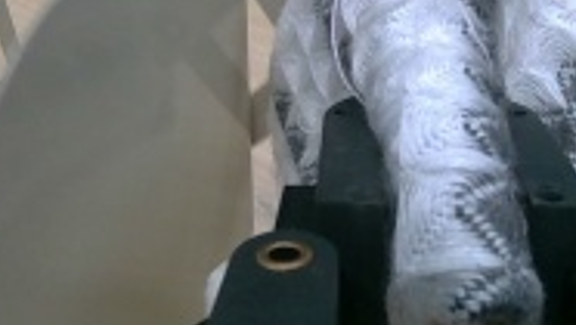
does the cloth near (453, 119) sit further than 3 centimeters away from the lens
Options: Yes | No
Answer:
Yes
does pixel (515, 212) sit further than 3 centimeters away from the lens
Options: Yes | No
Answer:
Yes
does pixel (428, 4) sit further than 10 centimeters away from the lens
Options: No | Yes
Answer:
No
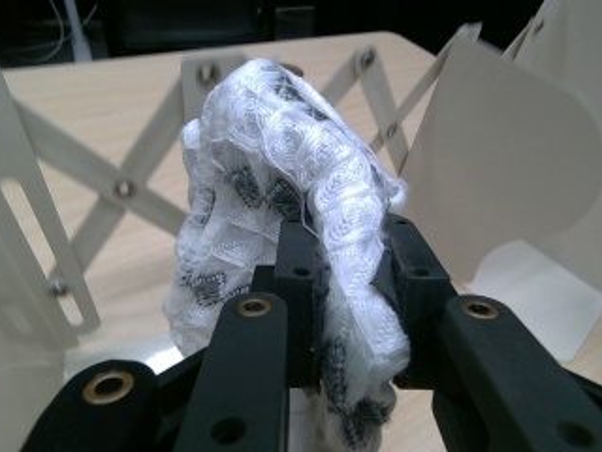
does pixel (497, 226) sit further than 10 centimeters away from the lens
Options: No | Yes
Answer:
Yes
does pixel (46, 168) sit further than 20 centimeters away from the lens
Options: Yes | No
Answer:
Yes
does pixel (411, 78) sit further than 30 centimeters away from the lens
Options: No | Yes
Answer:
Yes
